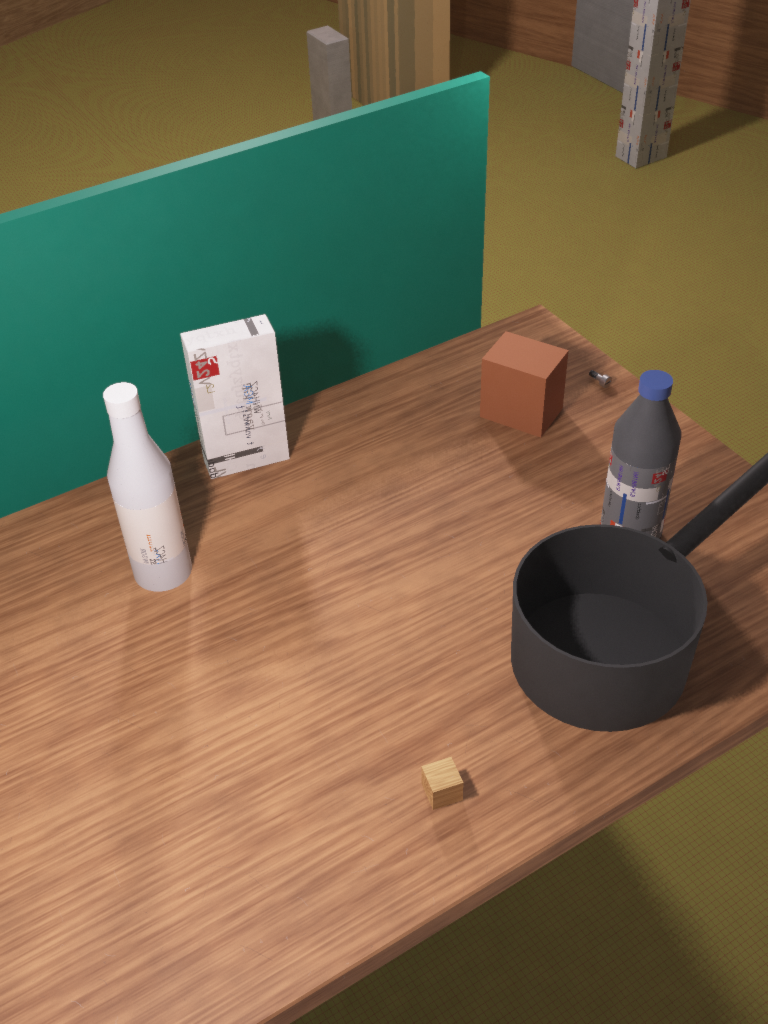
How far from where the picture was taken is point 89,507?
1242mm

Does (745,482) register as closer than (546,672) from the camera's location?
No

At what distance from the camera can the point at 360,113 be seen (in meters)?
1.355

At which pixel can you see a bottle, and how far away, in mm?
(643, 459), 1072 mm

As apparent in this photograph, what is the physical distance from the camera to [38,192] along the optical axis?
3.432 m

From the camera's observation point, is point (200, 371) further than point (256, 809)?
Yes

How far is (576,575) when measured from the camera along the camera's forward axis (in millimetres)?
1106

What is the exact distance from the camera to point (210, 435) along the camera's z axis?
1.228m

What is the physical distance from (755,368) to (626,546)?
1795 millimetres

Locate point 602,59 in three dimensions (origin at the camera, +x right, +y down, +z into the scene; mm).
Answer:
(737, -1527, 3823)

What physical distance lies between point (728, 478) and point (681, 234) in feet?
6.851

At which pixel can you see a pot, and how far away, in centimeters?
(614, 616), 110.3 centimeters

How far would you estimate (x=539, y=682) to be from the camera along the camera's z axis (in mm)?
1007

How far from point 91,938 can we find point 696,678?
573 millimetres

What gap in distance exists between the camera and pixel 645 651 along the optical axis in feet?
3.512

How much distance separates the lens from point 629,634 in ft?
3.562

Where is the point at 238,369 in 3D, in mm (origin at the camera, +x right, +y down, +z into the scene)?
(-152, -149, 1183)

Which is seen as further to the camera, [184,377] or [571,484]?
[184,377]

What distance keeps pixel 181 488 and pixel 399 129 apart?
52.4cm
